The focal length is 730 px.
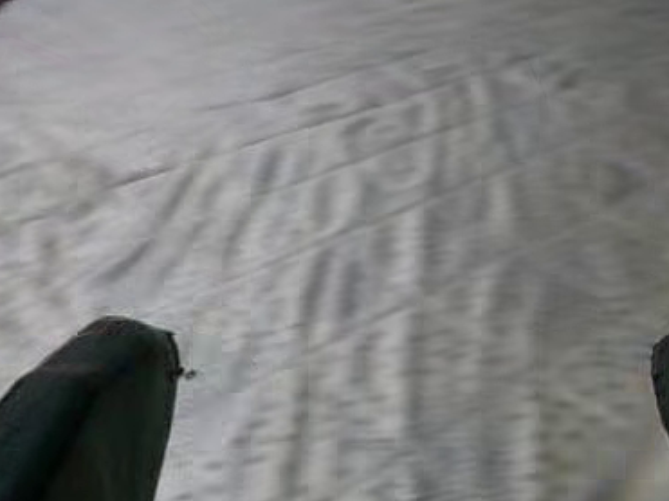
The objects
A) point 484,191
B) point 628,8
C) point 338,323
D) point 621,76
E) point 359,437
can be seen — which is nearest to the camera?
point 359,437

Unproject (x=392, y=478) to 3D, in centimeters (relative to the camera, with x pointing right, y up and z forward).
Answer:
(3.0, -11.9, 37.2)

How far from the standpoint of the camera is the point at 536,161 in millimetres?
659

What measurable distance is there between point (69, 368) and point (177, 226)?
1.732 ft

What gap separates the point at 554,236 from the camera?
555 mm

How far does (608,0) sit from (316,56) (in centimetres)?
44.3

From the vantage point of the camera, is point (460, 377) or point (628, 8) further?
point (628, 8)

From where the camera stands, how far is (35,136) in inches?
29.75

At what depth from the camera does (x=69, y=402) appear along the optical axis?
7.0 centimetres

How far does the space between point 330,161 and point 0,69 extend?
48.8cm

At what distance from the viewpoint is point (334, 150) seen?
2.278 ft

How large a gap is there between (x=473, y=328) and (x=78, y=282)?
286 millimetres

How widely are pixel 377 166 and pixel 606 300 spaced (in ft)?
0.823

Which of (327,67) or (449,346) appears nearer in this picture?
(449,346)

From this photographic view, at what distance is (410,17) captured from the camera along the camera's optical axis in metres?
1.015

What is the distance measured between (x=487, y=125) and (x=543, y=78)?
0.142 m

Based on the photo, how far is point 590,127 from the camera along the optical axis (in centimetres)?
71.5

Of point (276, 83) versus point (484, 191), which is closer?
point (484, 191)

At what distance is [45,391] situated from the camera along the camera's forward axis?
72 mm

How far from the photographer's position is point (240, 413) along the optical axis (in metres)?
0.417

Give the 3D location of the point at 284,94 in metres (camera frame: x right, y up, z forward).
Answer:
(-0.054, 0.167, 0.812)

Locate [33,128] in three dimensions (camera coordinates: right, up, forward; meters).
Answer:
(-0.307, 0.123, 0.773)

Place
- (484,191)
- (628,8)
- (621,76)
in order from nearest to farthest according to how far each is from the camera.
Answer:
(484,191)
(621,76)
(628,8)
